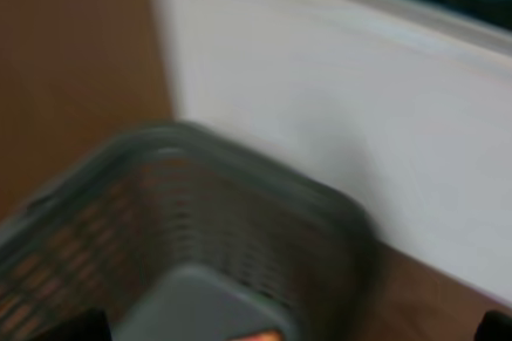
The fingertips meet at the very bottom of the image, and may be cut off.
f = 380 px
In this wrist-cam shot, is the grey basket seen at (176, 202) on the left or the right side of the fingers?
left
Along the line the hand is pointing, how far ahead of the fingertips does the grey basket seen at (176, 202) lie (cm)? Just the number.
35.0
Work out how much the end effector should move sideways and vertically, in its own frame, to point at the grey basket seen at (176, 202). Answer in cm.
left by 14.4 and down by 14.2
